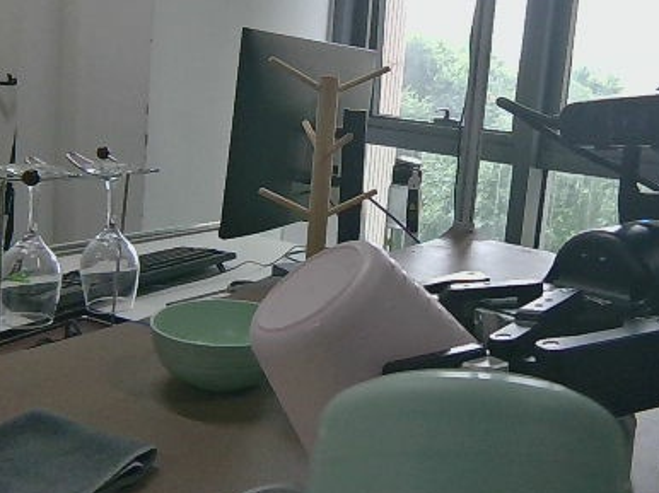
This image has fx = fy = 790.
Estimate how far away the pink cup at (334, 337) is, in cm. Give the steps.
Physical size: about 6.3 cm
Opposite edges: (270, 381), (416, 283)
Size in the image = sqrt((416 - 270)^2 + (381 - 283)^2) = 176 px
Distance = focal length * physical size / size in the image = 790 * 6.3 / 176 = 28.3 cm
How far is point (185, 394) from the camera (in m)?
0.721
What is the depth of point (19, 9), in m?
2.567
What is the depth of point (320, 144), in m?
0.875
